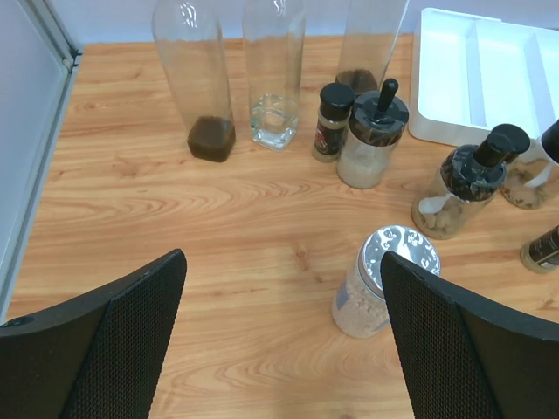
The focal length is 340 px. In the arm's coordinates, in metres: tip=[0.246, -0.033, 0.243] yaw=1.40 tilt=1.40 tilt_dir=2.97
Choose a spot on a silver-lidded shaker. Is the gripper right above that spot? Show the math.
Silver-lidded shaker: at (362, 301)
Spot straight below the gripper: (280, 347)
Gap right in the picture ~ 0.064 m
Gap up in the picture ~ 0.017 m
Picture right, in the arm's axes = (cos(yaw), sin(yaw)) = (cos(1.40), sin(1.40)) = (0.170, 0.985)
Picture up, in the arm's axes = (-sin(yaw), cos(yaw)) = (-0.985, 0.170)
Move = gap right * picture right + gap up * picture up = 0.064 * (0.170, 0.985) + 0.017 * (-0.985, 0.170) = (-0.006, 0.066) m
Goal = tip + move = (0.246, -0.033) + (-0.006, 0.066) = (0.240, 0.033) m
Length of the move = sqrt((-0.006)**2 + 0.066**2) = 0.066 m
Lined up (within 0.02 m)? 0.066 >= 0.02, so no
